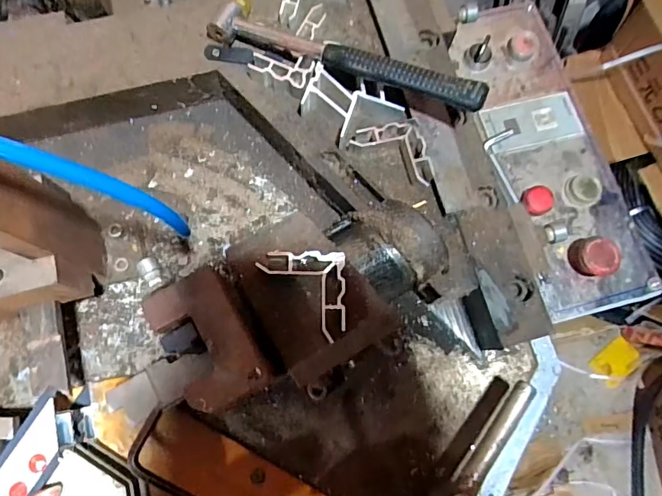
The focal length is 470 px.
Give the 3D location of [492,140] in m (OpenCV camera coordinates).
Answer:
(0.172, -0.115, 0.508)

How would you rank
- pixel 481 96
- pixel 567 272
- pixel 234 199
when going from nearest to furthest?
1. pixel 481 96
2. pixel 234 199
3. pixel 567 272

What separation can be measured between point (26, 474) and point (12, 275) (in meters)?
0.136

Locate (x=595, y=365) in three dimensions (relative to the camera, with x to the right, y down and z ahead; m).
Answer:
(0.785, 0.351, 1.428)

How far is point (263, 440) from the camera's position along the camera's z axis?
385 mm

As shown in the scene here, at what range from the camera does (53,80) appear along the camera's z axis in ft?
1.328

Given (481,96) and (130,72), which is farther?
(130,72)

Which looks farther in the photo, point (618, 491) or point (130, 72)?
point (618, 491)

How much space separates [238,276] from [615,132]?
1278mm

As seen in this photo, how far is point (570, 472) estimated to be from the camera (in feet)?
4.260

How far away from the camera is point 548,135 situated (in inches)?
20.37

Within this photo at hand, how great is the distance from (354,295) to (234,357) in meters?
0.091

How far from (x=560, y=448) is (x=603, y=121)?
88.4 cm

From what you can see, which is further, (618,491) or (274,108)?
(618,491)

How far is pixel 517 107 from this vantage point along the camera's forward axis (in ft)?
1.725

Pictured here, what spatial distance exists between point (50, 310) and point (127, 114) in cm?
20.4

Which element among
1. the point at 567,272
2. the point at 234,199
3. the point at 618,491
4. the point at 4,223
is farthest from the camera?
the point at 618,491

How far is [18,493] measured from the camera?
30.8cm

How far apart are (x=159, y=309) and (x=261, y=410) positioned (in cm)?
15.3

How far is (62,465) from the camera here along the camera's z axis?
1.067 ft

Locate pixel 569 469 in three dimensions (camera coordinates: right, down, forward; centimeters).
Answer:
(64.7, 60.2, 130.0)

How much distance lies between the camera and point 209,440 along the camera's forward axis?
0.380 metres

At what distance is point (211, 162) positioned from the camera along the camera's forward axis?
1.455ft
